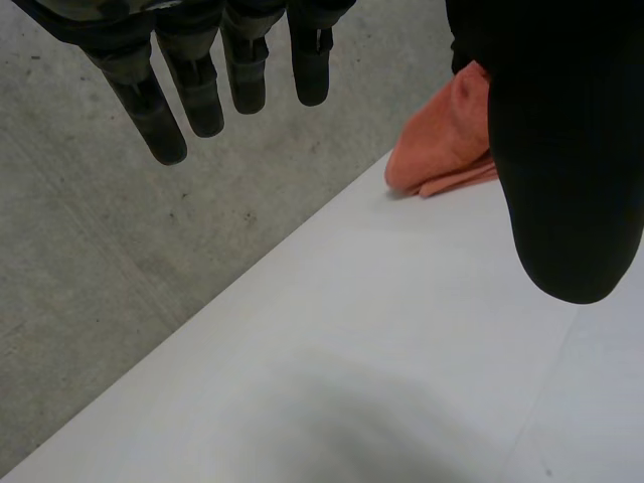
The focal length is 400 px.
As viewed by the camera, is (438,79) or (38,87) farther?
(438,79)

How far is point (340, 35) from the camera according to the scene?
85.3 cm

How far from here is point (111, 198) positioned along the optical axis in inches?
22.97

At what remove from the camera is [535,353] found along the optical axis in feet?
0.793

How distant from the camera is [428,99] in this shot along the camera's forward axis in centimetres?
102.2

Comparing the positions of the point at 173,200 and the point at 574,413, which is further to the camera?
the point at 173,200

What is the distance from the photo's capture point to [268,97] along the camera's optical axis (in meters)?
0.744

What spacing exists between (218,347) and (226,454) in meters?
0.189

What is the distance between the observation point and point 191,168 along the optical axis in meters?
0.656

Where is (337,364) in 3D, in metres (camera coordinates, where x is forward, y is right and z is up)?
(0.333, 0.012, -0.101)

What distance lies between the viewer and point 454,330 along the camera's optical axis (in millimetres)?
296

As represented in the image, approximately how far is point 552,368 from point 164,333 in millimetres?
556

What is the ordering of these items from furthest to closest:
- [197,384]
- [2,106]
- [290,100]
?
[290,100] > [2,106] > [197,384]

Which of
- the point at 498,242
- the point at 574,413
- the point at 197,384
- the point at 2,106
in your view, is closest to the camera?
the point at 574,413

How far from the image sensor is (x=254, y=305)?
543mm

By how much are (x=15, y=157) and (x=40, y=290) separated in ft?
0.588

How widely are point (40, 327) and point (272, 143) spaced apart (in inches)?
18.54

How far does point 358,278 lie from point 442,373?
19.2 cm

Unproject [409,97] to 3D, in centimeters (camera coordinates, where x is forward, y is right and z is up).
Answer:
(98.0, 21.4, 36.8)

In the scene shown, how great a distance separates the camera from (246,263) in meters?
0.710

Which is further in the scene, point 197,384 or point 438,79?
point 438,79

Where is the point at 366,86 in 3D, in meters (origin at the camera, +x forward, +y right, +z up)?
(0.895, 0.099, 0.361)

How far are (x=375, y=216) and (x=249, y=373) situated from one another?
302 millimetres
